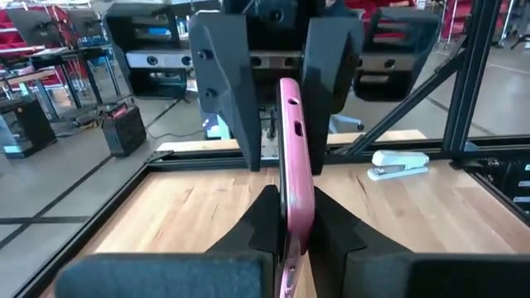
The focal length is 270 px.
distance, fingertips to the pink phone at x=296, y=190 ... 1.1 inches
